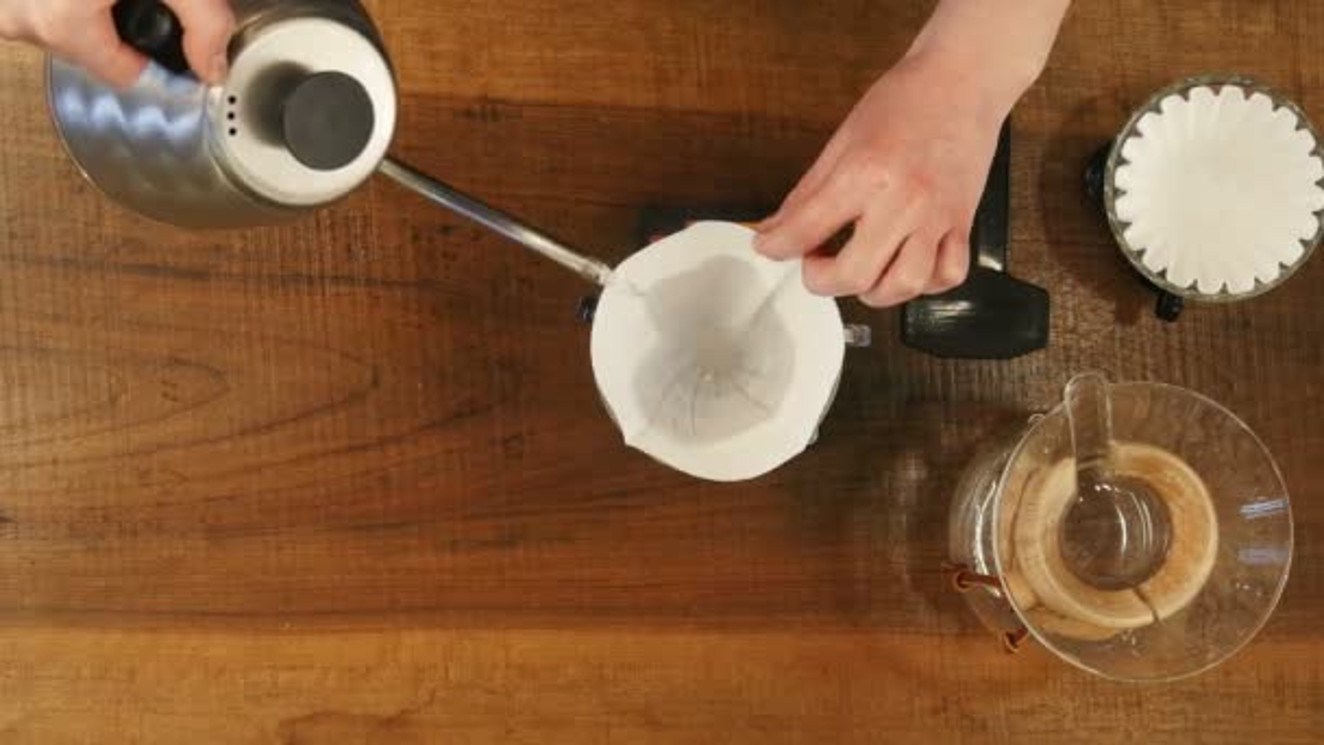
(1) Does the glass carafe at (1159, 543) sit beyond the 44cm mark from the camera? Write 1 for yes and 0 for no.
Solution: 1
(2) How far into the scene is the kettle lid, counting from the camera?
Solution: It's roughly 67.1cm from the lens.
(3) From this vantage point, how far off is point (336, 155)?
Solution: Close to 67.8cm.
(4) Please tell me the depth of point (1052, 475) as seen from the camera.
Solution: It's 89.1cm away.
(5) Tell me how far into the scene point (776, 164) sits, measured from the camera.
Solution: Close to 92.7cm.
